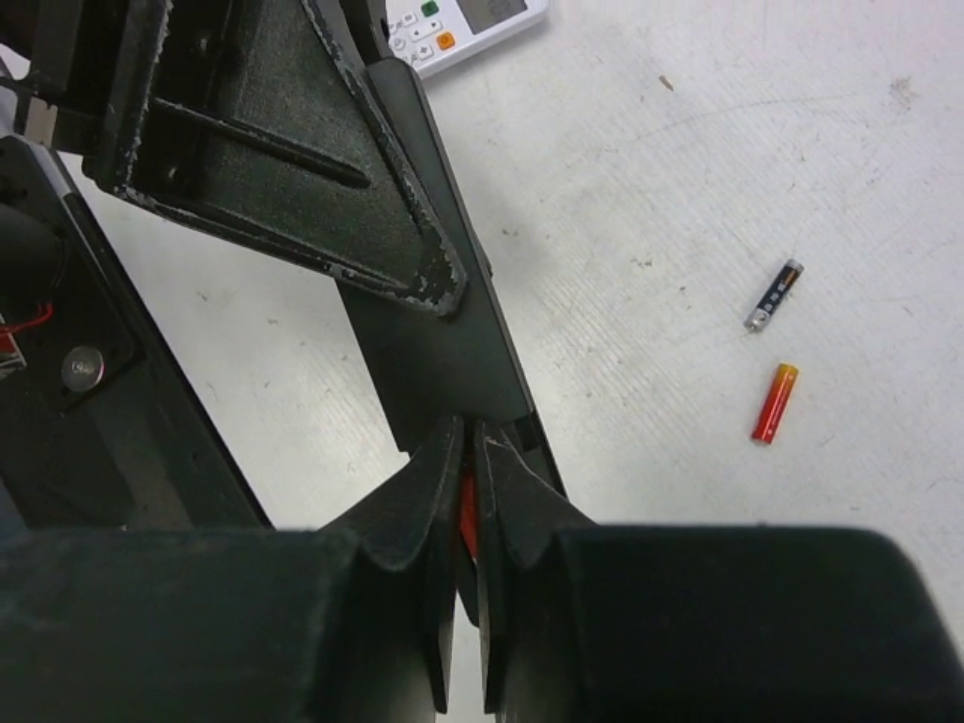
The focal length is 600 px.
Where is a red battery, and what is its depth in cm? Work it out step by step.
Position in the image: (785, 380)
Edges: (761, 440), (789, 365)
Size in pixels = sqrt((789 - 761)^2 + (440 - 365)^2) = 80 px
True size: about 4.2 cm
Depth = focal length * true size / size in pixels = 600 * 4.2 / 80 = 31.5 cm
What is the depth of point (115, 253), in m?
0.40
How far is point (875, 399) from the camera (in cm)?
30.7
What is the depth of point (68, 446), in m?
0.38
